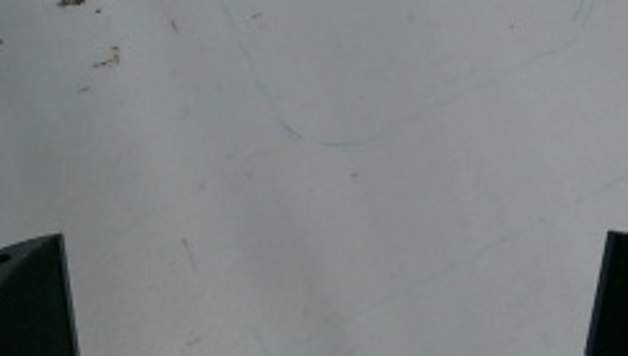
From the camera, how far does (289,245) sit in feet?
0.85

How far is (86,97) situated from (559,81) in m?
0.23

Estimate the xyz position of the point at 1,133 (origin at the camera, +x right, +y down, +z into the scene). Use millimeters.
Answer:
(-142, -20, 247)

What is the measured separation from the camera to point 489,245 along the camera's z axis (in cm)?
27.6

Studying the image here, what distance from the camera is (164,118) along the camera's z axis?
0.852 feet

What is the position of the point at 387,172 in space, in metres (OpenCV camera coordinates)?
(0.035, -0.002, 0.273)

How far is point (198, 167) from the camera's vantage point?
259 millimetres

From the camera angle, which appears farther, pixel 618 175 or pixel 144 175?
pixel 618 175

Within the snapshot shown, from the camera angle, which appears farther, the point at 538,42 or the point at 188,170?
the point at 538,42

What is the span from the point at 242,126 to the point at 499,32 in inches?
5.36

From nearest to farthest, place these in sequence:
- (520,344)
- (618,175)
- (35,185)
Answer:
(35,185), (520,344), (618,175)

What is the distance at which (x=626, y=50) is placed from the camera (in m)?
0.30

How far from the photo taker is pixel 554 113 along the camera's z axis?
0.29 meters

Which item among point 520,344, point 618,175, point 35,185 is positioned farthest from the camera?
point 618,175

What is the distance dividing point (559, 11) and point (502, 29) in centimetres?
3.2

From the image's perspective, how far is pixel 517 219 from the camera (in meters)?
0.28

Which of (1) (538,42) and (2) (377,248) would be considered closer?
(2) (377,248)

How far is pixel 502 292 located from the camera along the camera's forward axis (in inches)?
10.78

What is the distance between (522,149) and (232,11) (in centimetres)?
15.6

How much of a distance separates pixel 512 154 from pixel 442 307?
0.08 metres

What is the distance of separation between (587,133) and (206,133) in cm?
18.8

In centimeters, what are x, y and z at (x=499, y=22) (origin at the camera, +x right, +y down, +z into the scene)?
(9.1, -7.6, 29.3)

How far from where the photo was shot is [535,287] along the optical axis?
0.28 meters
